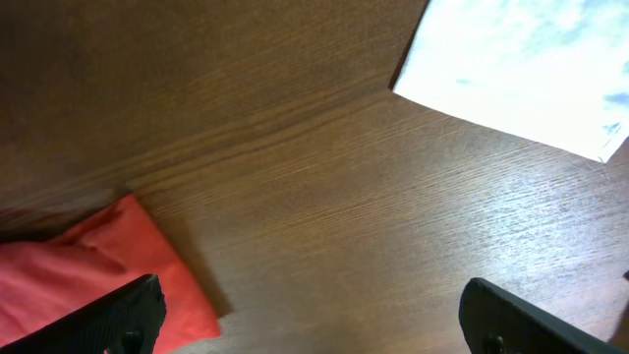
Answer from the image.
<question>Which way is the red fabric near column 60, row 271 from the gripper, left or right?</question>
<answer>Left.</answer>
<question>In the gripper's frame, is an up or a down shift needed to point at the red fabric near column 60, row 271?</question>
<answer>Down.</answer>
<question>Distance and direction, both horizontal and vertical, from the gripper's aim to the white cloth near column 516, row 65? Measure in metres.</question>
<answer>Right: 0.147 m, up: 0.049 m.</answer>
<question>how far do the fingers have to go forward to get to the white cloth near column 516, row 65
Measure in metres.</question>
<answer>0.171 m.</answer>
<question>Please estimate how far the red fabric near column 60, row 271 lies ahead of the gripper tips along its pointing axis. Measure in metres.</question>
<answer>0.153 m.</answer>
